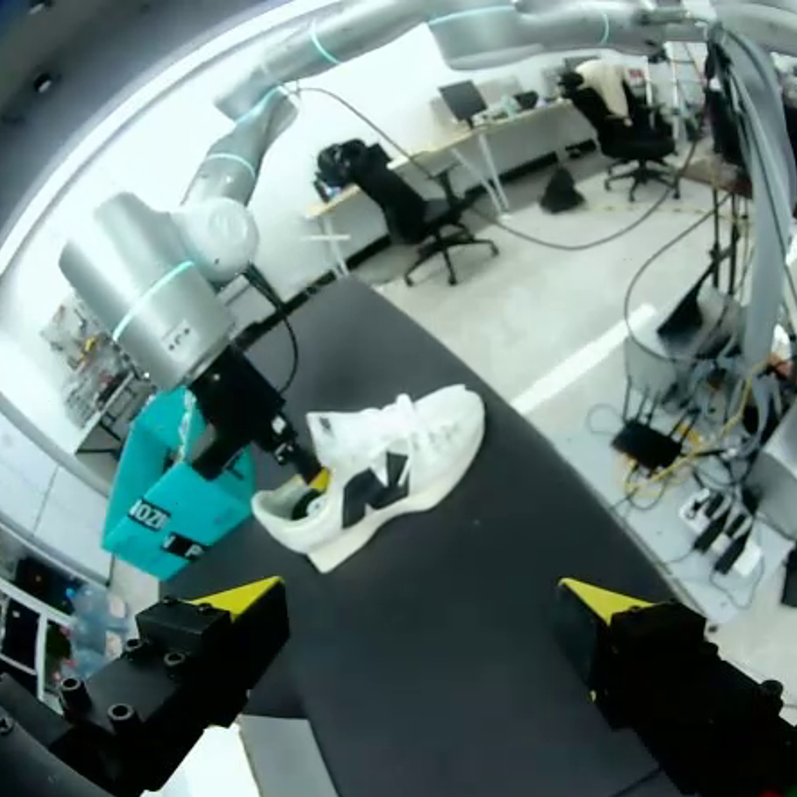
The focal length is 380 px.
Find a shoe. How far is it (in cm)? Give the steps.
Location: (395, 458)
Opposite edges: (266, 526), (476, 395)
Size in the image = √((476 − 266)² + (526 − 395)²) = 248 px
Actual size ≈ 27.8 cm
Distance from the camera = focal length × actual size / size in the image = 380 × 27.8 / 248 = 42.6 cm
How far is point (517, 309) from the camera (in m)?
1.828
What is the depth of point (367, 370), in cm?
66.0
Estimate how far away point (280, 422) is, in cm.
33.4
